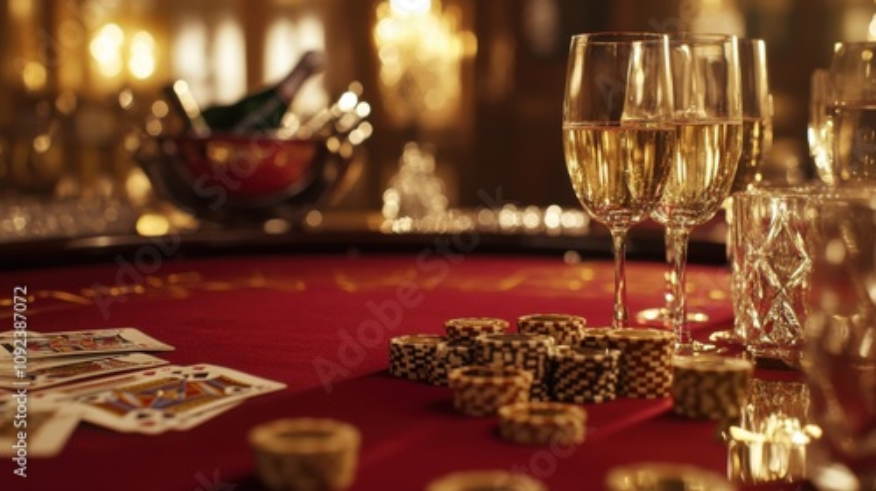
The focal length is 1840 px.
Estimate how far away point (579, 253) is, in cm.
140.6
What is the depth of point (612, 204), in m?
0.982
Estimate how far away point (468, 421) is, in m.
0.806
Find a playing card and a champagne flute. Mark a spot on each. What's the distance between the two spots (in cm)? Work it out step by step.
Playing card: pixel (165, 397), depth ~ 83.0 cm
Champagne flute: pixel (698, 153), depth ~ 99.8 cm
Difference in the image plane ~ 28.9 cm
Depth difference = 99.8 - 83.0 = 16.8 cm
Distance = sqrt(difference in the image plane**2 + depth difference**2) = sqrt(28.9**2 + 16.8**2) = 33.4 cm
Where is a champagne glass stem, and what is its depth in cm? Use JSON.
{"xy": [678, 286], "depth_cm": 99.0}
